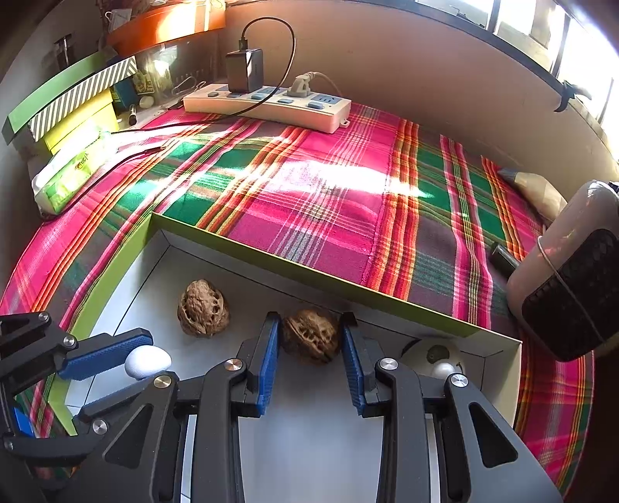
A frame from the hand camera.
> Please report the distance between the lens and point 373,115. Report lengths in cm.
roughly 29.7 centimetres
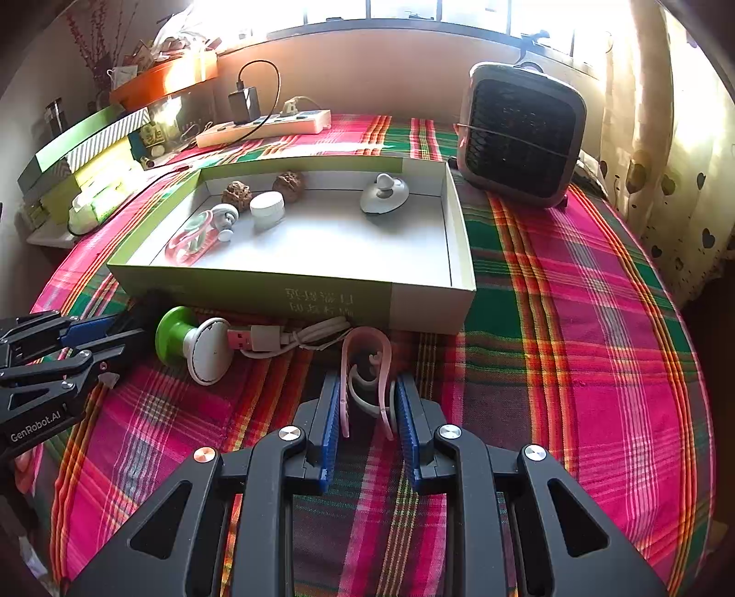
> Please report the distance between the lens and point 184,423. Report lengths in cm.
roughly 11.3 centimetres
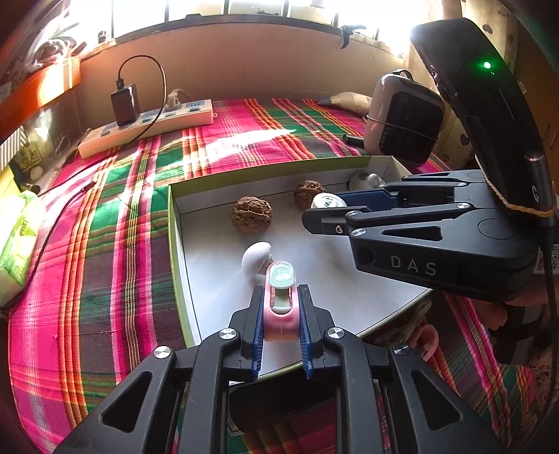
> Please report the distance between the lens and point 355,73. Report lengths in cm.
roughly 44.7 centimetres
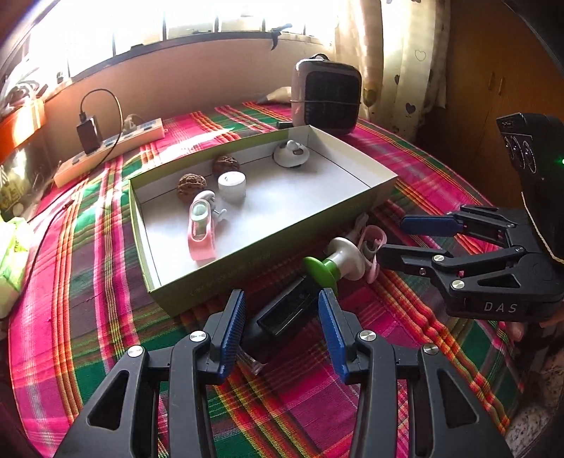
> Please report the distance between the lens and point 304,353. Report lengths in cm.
roughly 12.0 centimetres
